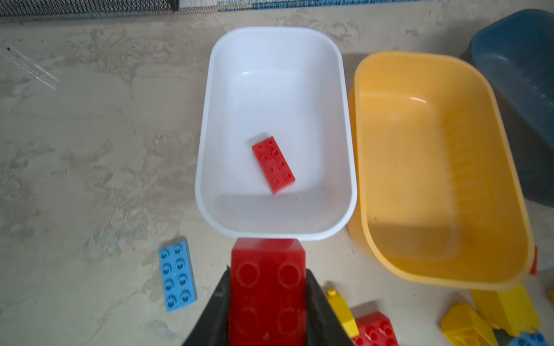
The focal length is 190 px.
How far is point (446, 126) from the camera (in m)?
0.27
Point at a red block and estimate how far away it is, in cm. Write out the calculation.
Pixel: (268, 262)
Endpoints: (230, 291), (305, 293)
Span in pixels = √((305 − 230)² + (293 − 291)²) = 75 px
Real span ≈ 3.0 cm
Depth = focal length × real span ÷ span in pixels = 190 × 3.0 ÷ 75 = 7.6 cm
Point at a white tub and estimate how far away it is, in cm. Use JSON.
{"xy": [275, 89], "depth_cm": 29.9}
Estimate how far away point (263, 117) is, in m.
0.29
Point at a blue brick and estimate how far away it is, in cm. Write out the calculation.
Pixel: (177, 278)
Endpoints: (162, 279), (192, 273)
Span in pixels = √((192 − 162)² + (279 − 273)²) = 31 px
Real span ≈ 3.4 cm
Depth = focal length × real span ÷ span in pixels = 190 × 3.4 ÷ 31 = 20.8 cm
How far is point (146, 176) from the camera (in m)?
0.26
